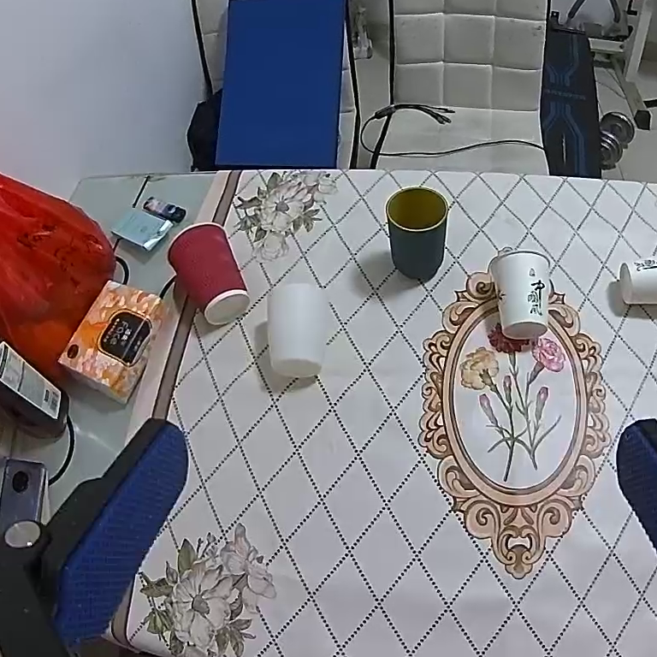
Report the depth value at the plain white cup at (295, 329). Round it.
Looking through the camera, the plain white cup at (295, 329) is about 56 centimetres away.
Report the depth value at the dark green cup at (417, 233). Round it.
Looking through the camera, the dark green cup at (417, 233) is about 58 centimetres away.
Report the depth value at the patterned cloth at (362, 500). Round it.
Looking through the camera, the patterned cloth at (362, 500) is about 50 centimetres away.
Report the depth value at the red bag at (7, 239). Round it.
Looking through the camera, the red bag at (7, 239) is about 51 centimetres away.
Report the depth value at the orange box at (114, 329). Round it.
Looking through the camera, the orange box at (114, 329) is about 57 centimetres away.
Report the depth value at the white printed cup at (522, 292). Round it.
Looking through the camera, the white printed cup at (522, 292) is about 58 centimetres away.
